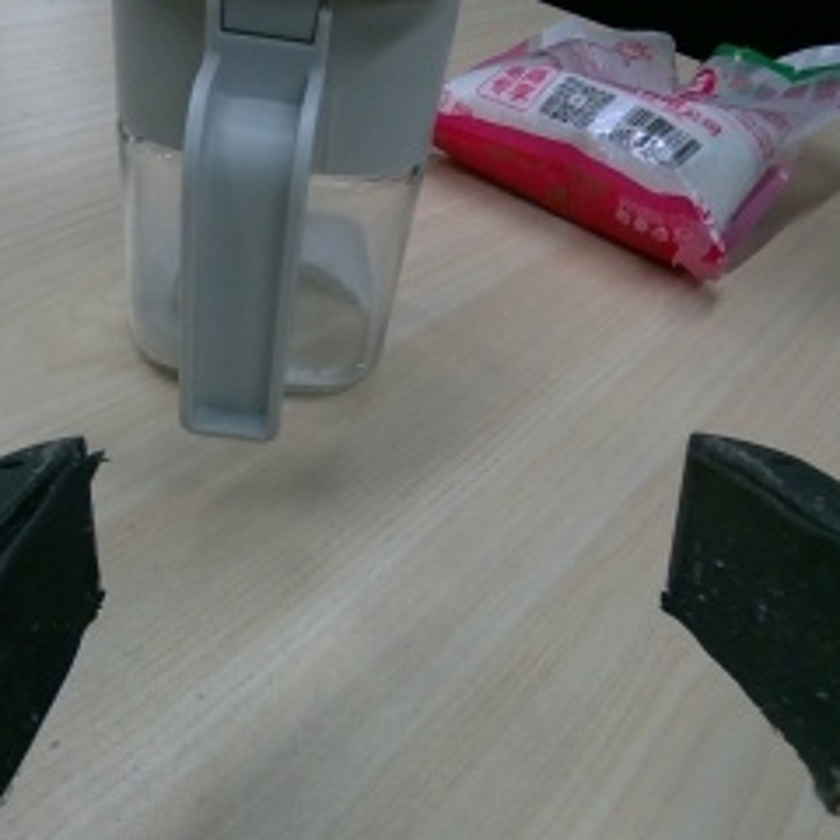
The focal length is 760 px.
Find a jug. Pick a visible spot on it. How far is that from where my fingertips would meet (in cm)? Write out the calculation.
Where the fingertips would meet: at (390, 470), depth: about 11.4 cm
Jug: at (278, 89), depth: about 14.0 cm
Forward = object depth - fingertip depth = 14.0 - 11.4 = 2.6 cm
Right of the fingertips: about -1.8 cm
Down from the fingertips: about -6.9 cm
Straight-line distance = sqrt(forward^2 + right^2 + down^2) = sqrt(2.6^2 + (-1.8)^2 + (-6.9)^2) = 7.6 cm
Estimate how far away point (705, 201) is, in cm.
26.7
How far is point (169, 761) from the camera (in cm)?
13.9
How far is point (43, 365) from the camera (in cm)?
20.8
